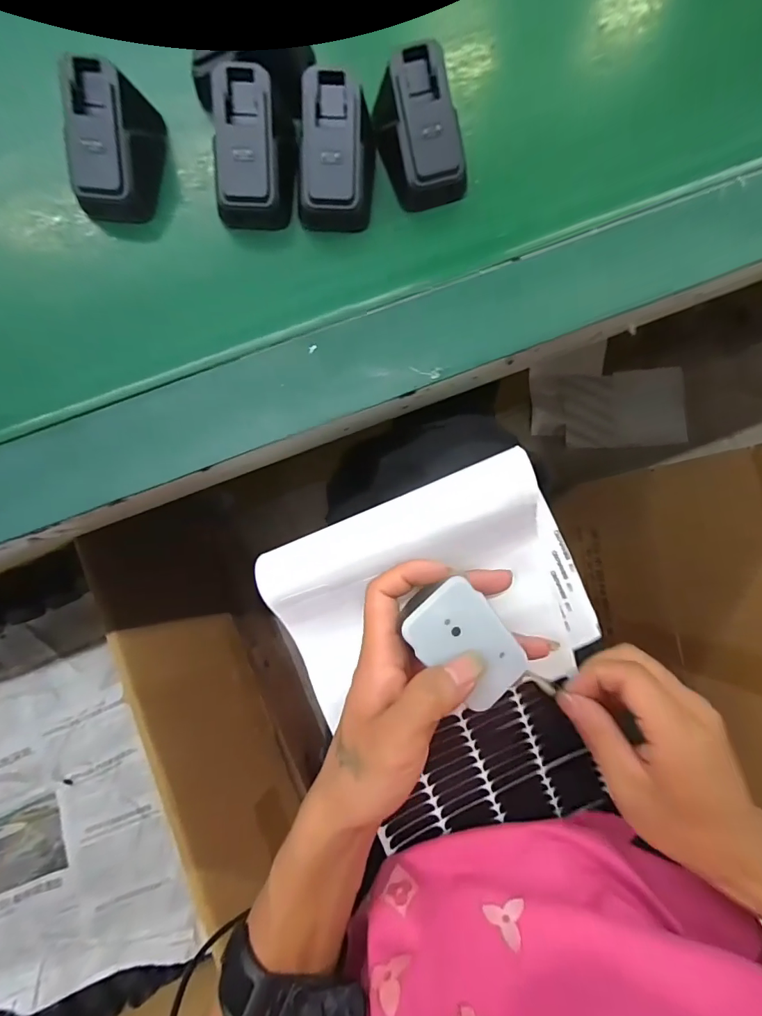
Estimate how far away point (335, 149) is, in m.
0.229
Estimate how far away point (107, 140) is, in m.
0.225
